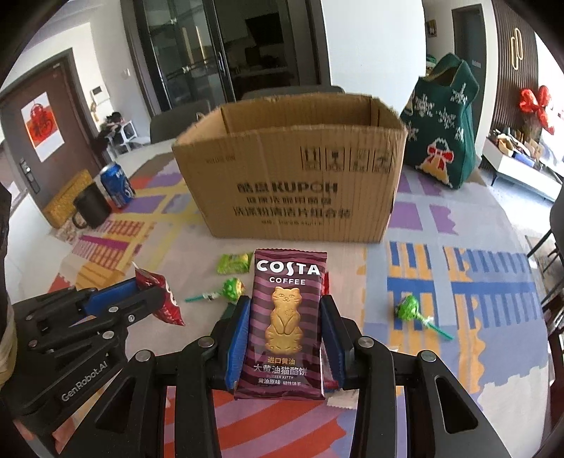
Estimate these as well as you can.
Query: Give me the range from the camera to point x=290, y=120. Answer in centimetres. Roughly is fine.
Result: 29
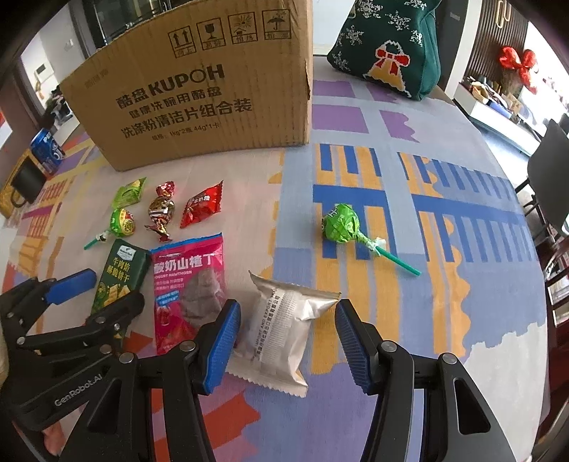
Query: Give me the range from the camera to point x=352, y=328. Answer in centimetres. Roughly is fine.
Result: 9
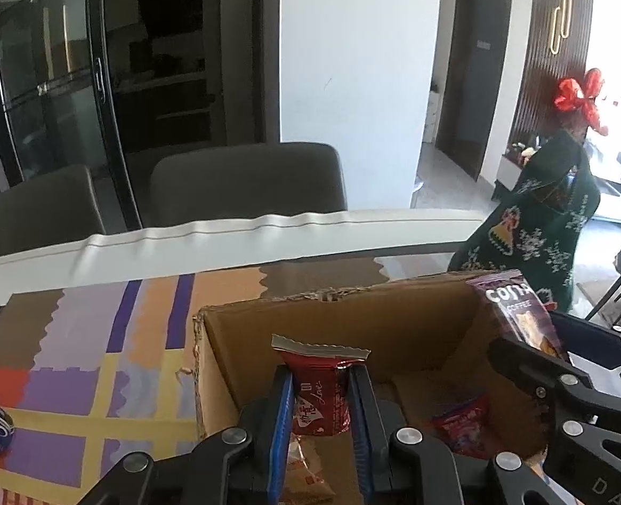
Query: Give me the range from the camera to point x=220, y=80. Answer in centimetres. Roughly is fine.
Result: 128
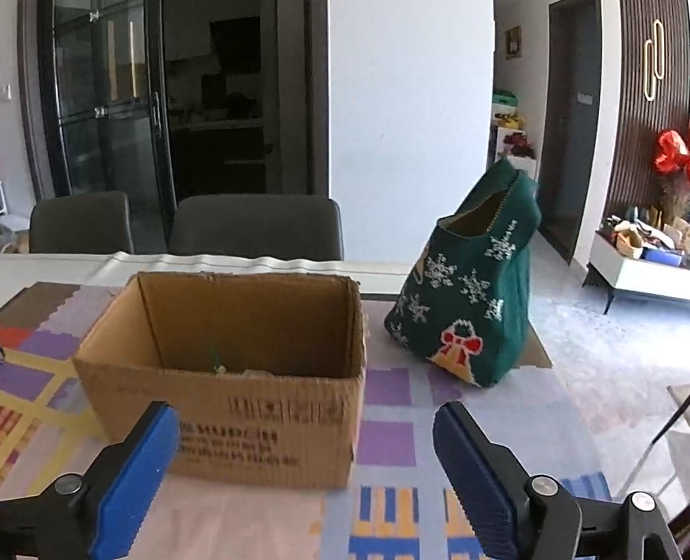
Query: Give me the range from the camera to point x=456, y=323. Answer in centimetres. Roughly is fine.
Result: 42
